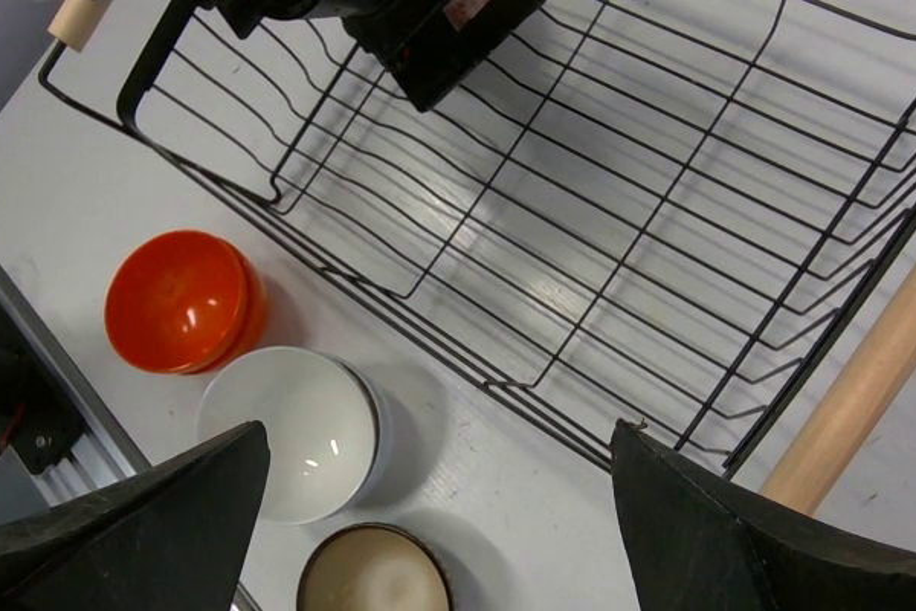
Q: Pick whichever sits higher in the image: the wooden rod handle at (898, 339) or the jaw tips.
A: The wooden rod handle at (898, 339).
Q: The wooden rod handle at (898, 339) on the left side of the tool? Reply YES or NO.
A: NO.
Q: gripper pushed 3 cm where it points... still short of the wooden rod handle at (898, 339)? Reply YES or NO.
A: YES.
